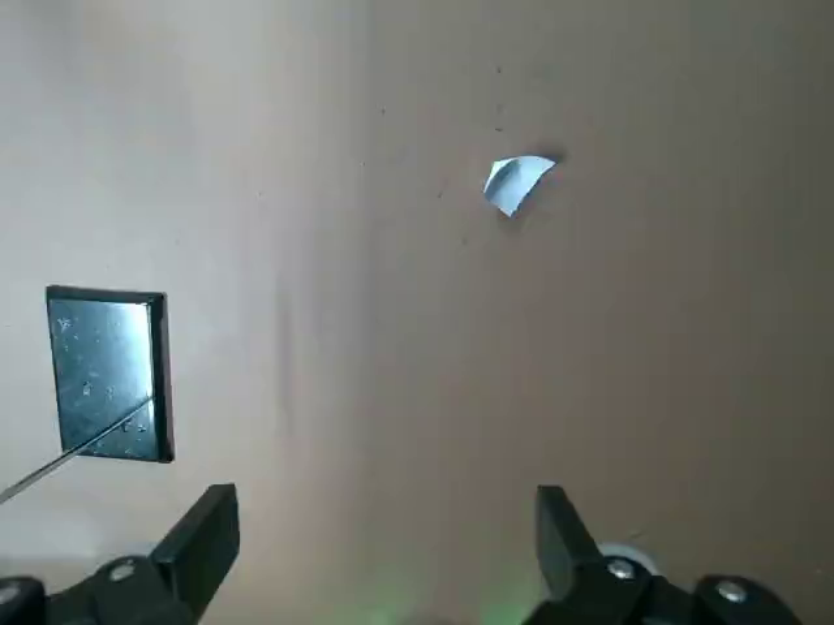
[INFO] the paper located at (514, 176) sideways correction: Right 10.5 centimetres
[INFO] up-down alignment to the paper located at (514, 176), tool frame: Up 15.4 centimetres
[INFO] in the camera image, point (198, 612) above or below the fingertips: Below
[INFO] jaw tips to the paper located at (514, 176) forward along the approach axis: 38.4 centimetres
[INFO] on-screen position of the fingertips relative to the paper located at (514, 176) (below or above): Below
